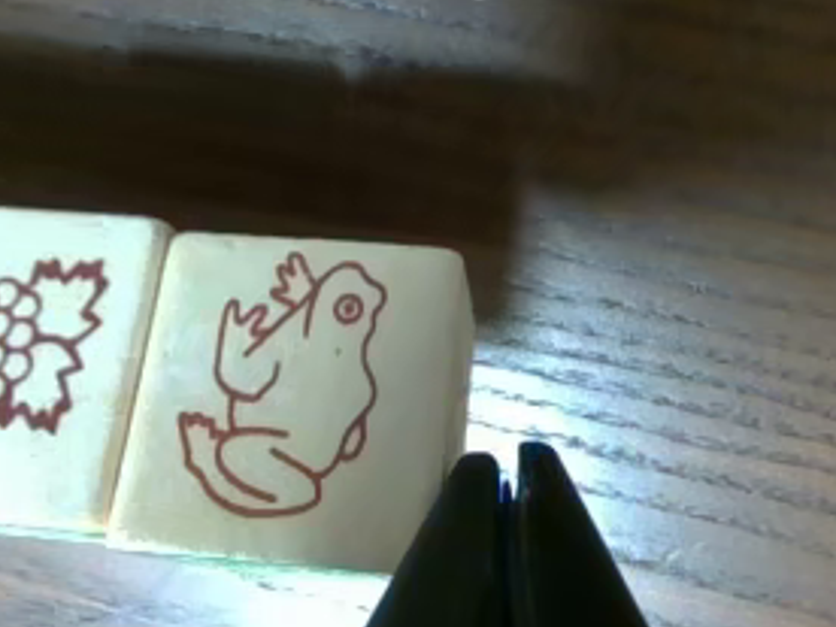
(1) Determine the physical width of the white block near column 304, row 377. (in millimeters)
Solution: Somewhere near 31 millimeters.
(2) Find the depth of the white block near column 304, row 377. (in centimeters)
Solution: Estimated at 9.3 centimeters.
